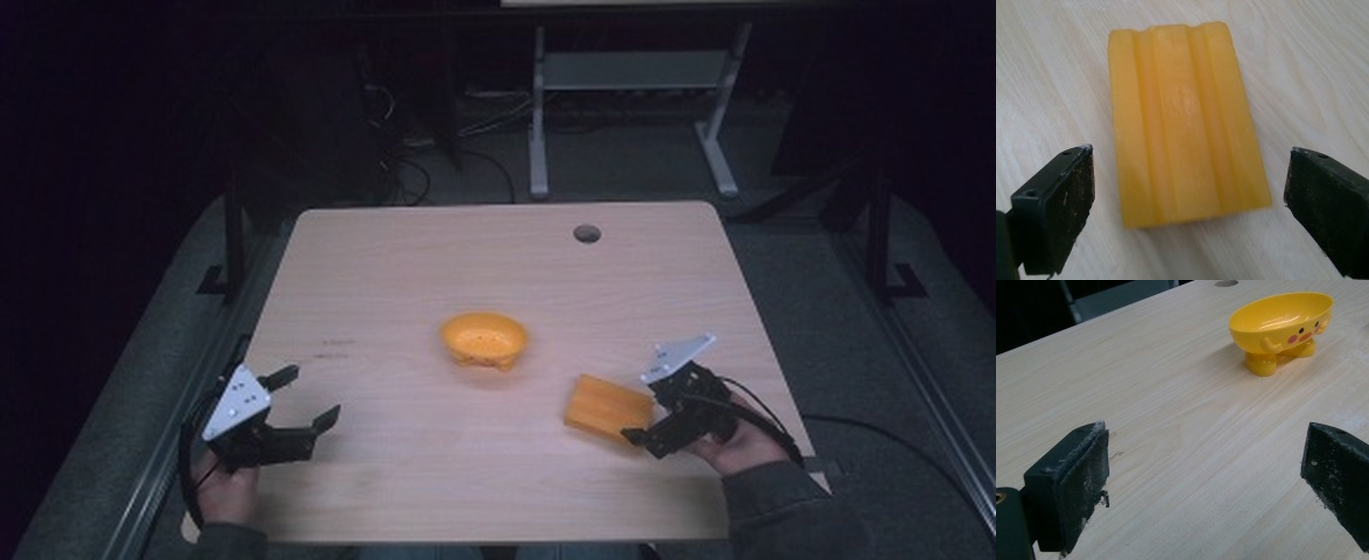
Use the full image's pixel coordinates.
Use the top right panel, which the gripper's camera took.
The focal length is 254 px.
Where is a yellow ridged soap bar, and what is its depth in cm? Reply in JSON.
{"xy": [1183, 117], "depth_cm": 12.9}
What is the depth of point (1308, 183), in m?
0.082
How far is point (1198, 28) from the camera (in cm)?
14.4
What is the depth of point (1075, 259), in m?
0.137
